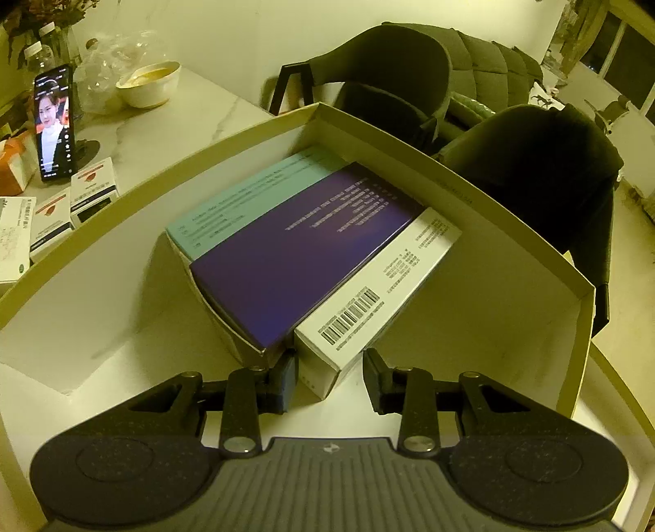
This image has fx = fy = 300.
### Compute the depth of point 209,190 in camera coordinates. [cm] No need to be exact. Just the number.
18

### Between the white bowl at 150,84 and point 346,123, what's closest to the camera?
point 346,123

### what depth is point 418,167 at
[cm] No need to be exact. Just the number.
18

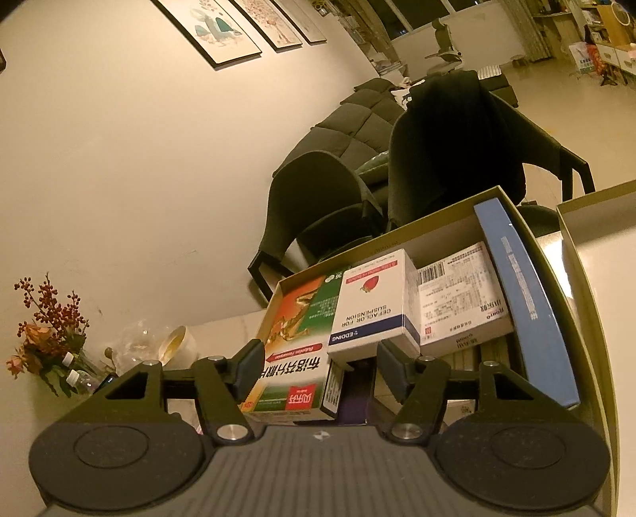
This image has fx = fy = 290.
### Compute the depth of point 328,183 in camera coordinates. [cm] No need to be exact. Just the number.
103

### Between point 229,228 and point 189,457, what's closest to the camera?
point 189,457

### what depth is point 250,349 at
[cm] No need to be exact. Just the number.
11

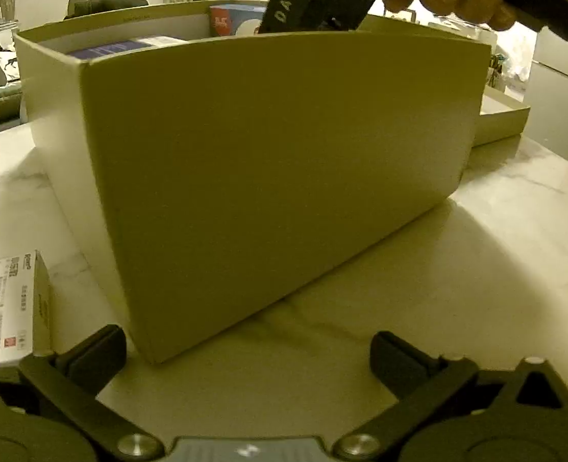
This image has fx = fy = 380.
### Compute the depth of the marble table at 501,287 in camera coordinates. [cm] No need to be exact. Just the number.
18

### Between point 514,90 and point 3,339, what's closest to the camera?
point 3,339

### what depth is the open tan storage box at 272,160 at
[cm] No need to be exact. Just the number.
11

